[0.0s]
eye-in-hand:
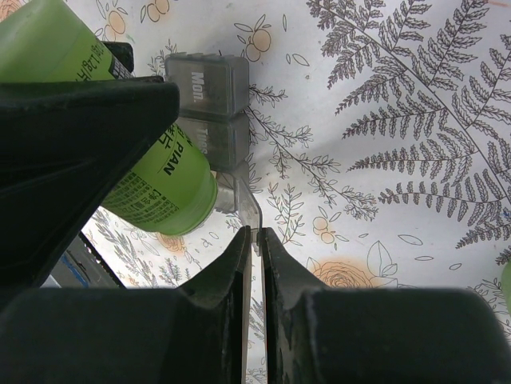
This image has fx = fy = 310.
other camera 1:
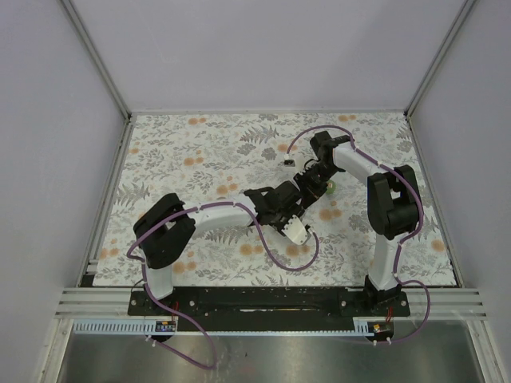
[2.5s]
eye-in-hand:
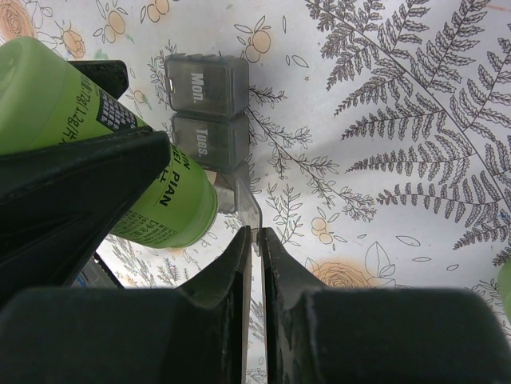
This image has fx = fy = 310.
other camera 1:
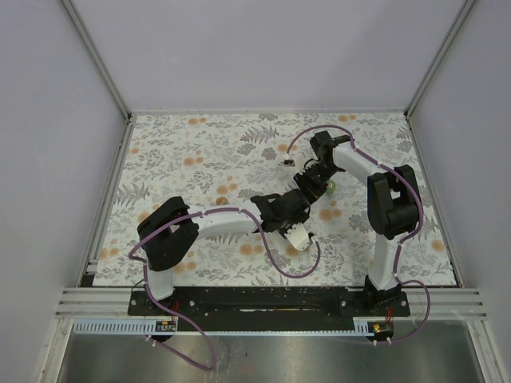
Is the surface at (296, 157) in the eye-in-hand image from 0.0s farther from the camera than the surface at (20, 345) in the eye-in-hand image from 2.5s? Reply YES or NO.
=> YES
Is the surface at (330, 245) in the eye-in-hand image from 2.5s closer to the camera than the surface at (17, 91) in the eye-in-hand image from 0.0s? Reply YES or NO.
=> NO
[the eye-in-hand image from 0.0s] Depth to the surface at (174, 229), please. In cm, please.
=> Approximately 15.3 cm
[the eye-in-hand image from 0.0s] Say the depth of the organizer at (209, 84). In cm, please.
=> Approximately 15.2 cm
